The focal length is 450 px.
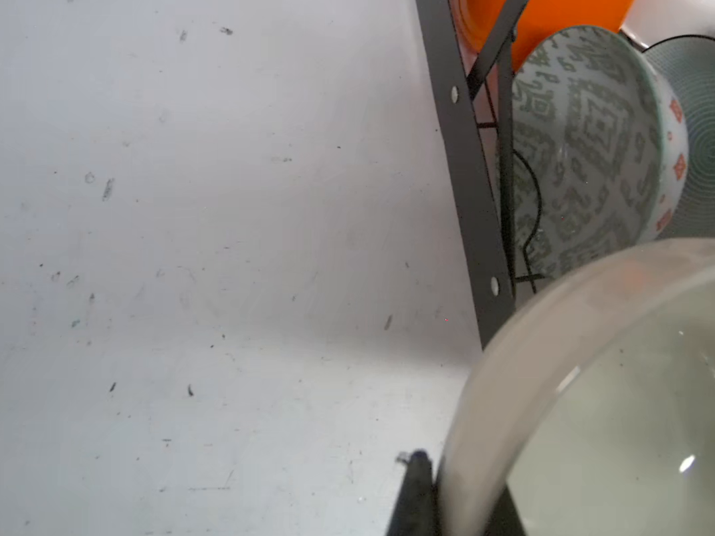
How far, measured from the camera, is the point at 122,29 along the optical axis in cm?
28.2

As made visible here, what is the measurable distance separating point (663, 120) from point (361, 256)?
0.541 feet

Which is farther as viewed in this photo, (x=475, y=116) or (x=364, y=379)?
(x=364, y=379)

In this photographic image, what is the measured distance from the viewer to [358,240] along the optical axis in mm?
263

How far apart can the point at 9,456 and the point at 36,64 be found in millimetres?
183

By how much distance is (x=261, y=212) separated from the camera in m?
0.263

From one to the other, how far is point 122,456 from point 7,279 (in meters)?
0.095

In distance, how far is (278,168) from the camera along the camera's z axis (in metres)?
0.270

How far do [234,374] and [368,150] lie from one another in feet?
0.445

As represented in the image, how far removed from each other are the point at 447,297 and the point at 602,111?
133 millimetres

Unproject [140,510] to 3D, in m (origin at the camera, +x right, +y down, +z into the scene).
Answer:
(-0.090, 0.097, 0.233)

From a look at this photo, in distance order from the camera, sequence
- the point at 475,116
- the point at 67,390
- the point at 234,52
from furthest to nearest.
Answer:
1. the point at 234,52
2. the point at 67,390
3. the point at 475,116

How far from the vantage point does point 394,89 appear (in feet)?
0.934

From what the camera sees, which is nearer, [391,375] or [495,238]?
[495,238]

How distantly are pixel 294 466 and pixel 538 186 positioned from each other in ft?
0.617

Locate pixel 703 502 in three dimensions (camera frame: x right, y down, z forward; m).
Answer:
(0.099, 0.063, 0.119)

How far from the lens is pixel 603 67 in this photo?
0.206 meters

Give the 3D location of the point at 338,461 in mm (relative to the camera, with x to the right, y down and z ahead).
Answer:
(-7, 87, 239)

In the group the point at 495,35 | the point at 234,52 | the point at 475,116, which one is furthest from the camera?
the point at 234,52

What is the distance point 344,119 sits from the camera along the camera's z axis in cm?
27.8

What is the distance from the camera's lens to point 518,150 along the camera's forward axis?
257 millimetres

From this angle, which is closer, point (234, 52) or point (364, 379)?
point (364, 379)

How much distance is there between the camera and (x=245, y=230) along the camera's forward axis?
26.1cm
